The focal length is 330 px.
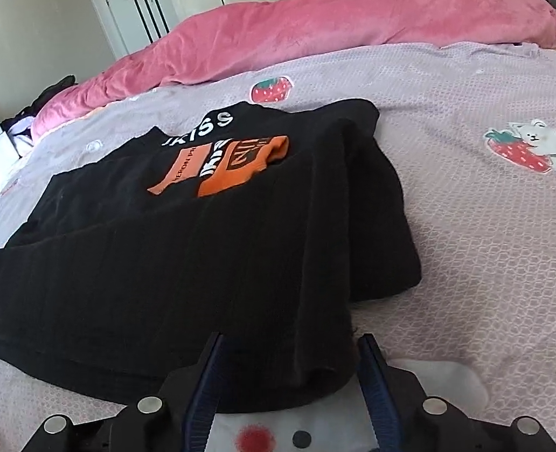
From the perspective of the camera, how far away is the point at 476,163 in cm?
20.9

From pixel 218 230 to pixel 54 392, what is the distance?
0.481ft

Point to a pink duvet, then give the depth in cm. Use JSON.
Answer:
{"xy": [322, 30], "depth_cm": 45.8}

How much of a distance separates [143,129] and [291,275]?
0.43 meters

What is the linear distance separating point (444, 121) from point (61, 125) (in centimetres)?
105.2

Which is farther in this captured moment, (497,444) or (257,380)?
(257,380)

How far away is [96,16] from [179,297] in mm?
3800

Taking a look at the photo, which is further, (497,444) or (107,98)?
(107,98)

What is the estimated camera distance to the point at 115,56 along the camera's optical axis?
2955mm

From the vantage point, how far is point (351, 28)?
1.479 feet

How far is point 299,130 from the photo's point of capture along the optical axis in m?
0.28

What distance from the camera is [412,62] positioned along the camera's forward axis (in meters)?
0.40

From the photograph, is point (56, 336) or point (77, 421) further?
point (56, 336)

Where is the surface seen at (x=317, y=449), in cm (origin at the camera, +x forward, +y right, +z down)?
(10.2, 1.4, 8.2)

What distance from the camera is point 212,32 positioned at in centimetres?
56.1

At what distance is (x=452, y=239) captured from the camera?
14.5cm

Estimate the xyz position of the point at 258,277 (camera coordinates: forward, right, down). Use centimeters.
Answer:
(14.1, -0.8, 2.2)

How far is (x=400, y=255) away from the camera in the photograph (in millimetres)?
141
